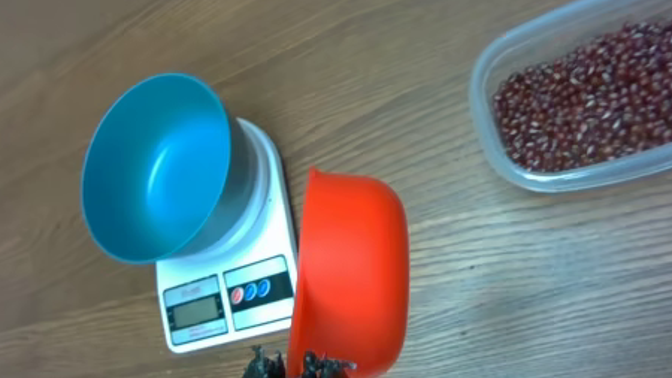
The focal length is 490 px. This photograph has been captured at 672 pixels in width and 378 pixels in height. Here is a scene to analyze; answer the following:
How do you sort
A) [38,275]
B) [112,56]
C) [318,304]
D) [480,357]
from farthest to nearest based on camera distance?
[112,56], [38,275], [480,357], [318,304]

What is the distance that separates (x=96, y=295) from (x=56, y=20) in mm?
363

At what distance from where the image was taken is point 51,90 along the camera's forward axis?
66.5 centimetres

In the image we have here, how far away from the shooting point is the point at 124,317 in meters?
0.51

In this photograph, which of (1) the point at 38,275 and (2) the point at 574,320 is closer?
(2) the point at 574,320

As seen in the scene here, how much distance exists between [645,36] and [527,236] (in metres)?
0.15

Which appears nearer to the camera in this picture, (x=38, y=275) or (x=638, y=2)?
(x=638, y=2)

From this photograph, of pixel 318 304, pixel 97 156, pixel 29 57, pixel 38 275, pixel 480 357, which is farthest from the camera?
pixel 29 57

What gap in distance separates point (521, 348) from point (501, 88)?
0.19m

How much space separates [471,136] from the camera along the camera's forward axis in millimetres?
410

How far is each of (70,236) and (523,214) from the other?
0.51 meters

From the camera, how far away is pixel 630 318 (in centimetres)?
33.4

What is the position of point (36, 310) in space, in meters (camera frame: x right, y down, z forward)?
(-0.367, 0.148, 0.567)

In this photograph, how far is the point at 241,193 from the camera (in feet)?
1.31

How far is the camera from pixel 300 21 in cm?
51.3

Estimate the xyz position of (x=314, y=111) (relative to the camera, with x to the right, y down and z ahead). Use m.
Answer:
(-0.022, -0.076, 0.479)

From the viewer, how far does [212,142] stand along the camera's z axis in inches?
18.18

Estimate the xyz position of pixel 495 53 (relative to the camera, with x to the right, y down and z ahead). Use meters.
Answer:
(0.109, -0.093, 0.344)

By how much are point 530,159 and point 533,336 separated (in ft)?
0.42

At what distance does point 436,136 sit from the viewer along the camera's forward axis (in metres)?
0.42

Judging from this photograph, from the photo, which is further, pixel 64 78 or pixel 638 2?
pixel 64 78

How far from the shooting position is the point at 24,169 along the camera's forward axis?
0.65 meters

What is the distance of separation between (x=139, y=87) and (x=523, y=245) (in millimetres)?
351
